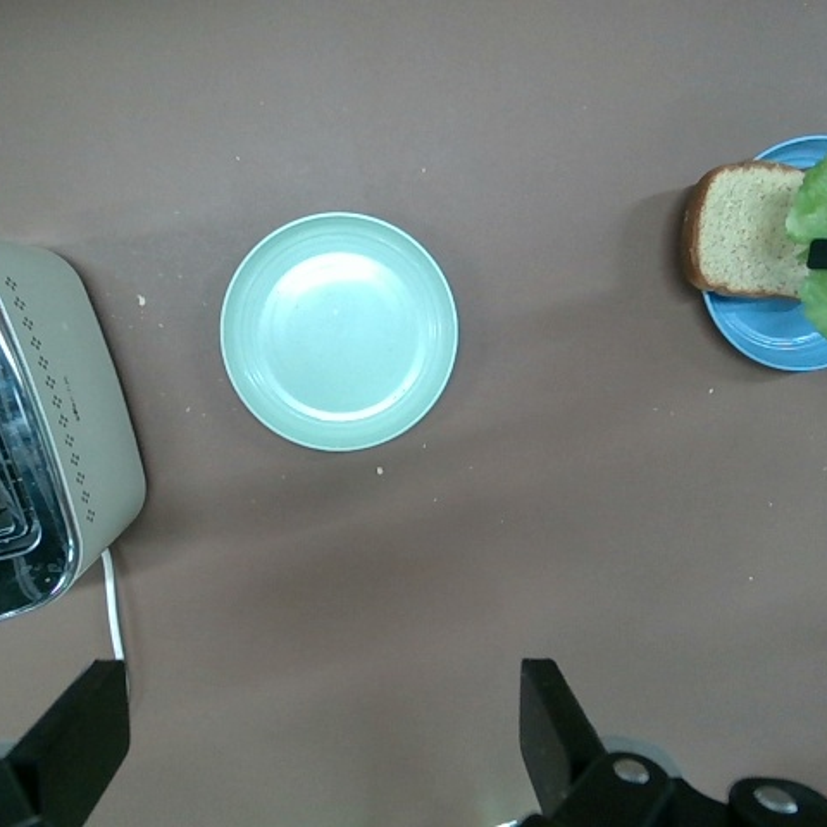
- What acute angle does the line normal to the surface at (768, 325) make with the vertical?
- 6°
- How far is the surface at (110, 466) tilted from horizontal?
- 90°
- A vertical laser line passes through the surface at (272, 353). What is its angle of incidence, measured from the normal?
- 7°
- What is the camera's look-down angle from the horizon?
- 79°
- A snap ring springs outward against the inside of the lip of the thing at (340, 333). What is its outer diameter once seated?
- 18.6 centimeters
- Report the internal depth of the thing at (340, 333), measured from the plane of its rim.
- 1.6 centimeters
